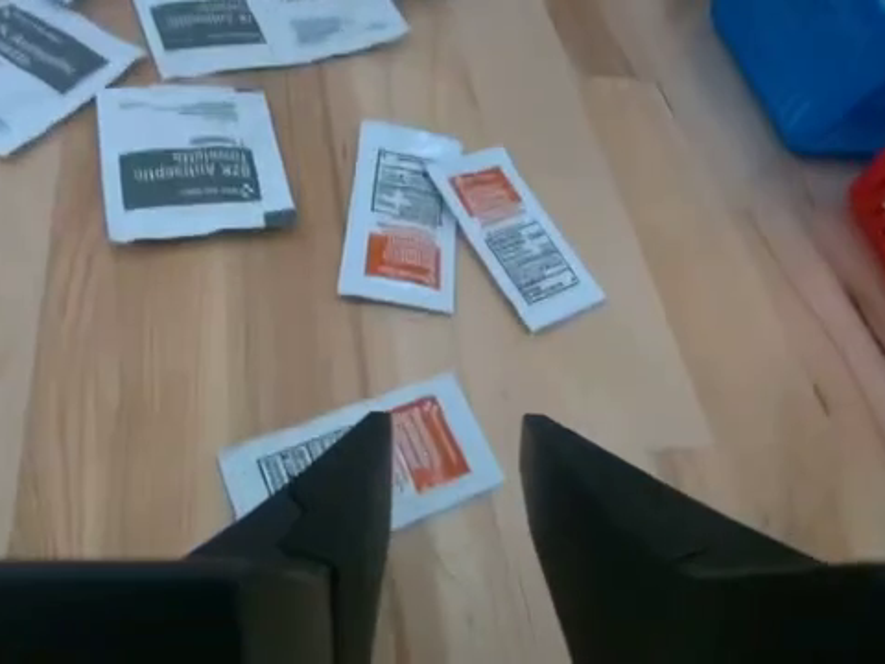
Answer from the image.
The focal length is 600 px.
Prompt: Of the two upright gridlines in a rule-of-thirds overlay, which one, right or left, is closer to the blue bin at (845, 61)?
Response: right

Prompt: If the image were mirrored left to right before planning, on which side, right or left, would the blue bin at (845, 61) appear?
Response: left

